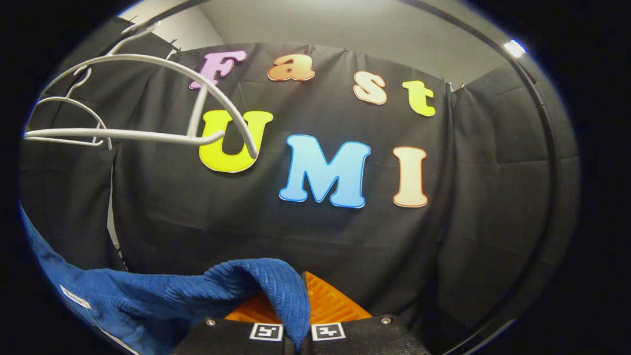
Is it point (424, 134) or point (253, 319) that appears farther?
point (424, 134)

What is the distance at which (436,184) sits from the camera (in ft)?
2.452

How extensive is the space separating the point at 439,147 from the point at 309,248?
2.663 ft

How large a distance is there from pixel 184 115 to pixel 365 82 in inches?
34.84

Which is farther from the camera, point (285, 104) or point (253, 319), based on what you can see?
point (285, 104)

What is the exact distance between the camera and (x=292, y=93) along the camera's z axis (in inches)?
29.68

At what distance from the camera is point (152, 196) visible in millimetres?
551

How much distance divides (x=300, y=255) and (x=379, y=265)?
1.089 feet

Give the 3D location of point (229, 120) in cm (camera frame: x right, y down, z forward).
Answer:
(-35.5, -28.1, 70.1)

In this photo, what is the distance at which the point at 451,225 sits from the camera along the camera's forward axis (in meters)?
0.649

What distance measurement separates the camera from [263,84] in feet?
2.453

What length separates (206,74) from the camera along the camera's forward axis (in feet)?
2.347

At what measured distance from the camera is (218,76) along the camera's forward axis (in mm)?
726

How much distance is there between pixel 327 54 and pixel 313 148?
0.641 m

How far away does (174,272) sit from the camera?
1.627 feet

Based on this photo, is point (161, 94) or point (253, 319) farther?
point (161, 94)

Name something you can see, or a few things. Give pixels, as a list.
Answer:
- rail [546, 127]
- blue garment [167, 290]
- bare white hanger [156, 101]

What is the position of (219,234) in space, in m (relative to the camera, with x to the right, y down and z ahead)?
(-0.345, 0.232, 0.589)
